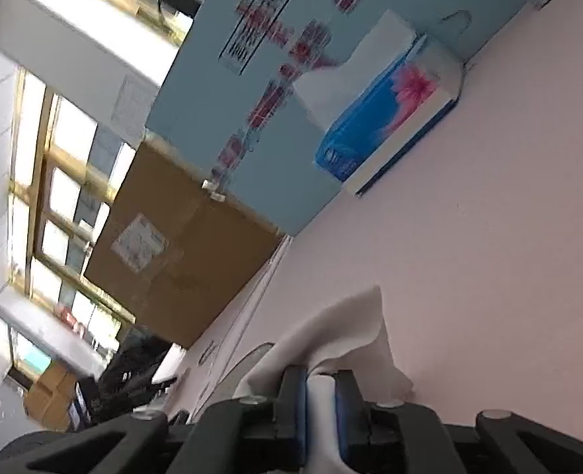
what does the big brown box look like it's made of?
it looks like it's made of cardboard.

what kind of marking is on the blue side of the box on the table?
it has a pinkish-red, flower-like splash on the blue.

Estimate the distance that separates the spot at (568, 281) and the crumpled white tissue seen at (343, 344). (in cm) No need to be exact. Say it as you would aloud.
eight centimetres

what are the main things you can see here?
there's a pale table, a box with white tissue sticking out, a brown box, a blue-grey panel, some shelving and a dark gripper holding something white.

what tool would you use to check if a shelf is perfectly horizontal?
a spirit level

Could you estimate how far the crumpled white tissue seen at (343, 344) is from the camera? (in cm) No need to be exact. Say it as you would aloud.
fifteen centimetres

